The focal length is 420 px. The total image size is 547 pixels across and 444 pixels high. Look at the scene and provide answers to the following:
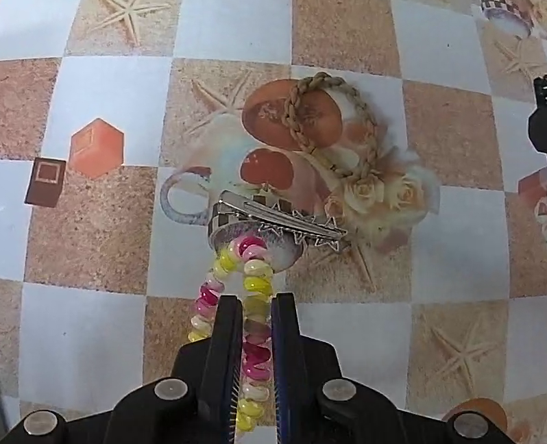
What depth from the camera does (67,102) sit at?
206mm

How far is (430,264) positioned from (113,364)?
0.170m

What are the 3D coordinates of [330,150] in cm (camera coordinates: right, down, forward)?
(3.0, -3.7, 21.9)

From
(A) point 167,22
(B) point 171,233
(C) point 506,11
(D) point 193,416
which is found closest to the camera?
(D) point 193,416

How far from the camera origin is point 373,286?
0.209m

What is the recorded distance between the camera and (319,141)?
8.61 inches

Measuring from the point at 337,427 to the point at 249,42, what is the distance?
20.8cm

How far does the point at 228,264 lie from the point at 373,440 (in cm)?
8.9

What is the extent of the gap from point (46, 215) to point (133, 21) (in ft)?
0.401

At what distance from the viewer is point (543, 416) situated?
207 millimetres

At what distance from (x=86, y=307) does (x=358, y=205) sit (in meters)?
0.146

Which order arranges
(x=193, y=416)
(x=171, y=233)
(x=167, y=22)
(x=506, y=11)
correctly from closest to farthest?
(x=193, y=416)
(x=171, y=233)
(x=167, y=22)
(x=506, y=11)

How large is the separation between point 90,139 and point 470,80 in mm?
231

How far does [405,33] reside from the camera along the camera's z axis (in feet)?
0.787

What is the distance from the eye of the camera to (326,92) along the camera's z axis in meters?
0.224

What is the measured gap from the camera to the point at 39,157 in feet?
0.652

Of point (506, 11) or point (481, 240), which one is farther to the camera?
point (506, 11)

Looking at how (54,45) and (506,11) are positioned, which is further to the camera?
(506,11)

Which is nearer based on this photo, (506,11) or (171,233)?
(171,233)

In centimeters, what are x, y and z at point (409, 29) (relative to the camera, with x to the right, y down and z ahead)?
(8.8, -12.2, 24.1)

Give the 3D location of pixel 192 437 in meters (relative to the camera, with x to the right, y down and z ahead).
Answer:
(-0.015, 0.041, 0.072)

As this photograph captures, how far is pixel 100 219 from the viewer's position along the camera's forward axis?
0.649 feet

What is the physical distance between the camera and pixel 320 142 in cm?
21.9
